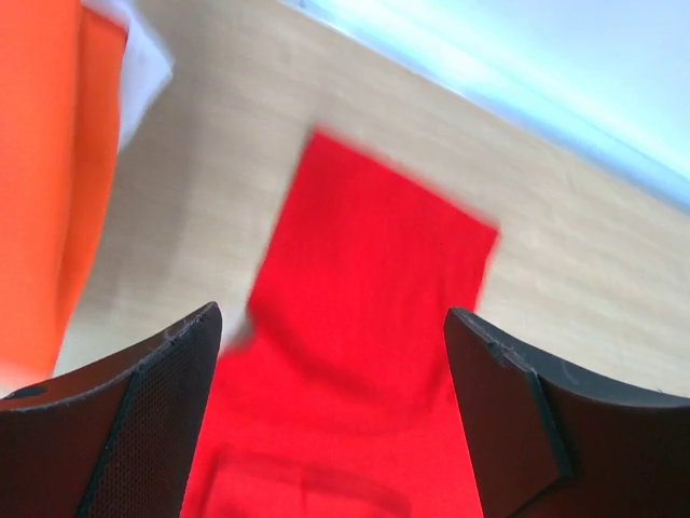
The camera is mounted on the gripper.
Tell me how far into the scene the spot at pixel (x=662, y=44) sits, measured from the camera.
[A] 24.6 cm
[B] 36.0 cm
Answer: [A] 24.6 cm
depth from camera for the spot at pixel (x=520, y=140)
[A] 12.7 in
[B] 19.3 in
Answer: [A] 12.7 in
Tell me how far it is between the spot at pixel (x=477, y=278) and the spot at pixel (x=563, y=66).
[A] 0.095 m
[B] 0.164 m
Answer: [B] 0.164 m
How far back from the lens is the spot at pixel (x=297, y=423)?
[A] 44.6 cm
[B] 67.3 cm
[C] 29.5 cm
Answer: [C] 29.5 cm
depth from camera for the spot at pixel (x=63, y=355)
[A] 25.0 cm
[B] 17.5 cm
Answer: [A] 25.0 cm
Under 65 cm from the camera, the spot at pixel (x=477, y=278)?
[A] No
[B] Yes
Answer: [B] Yes
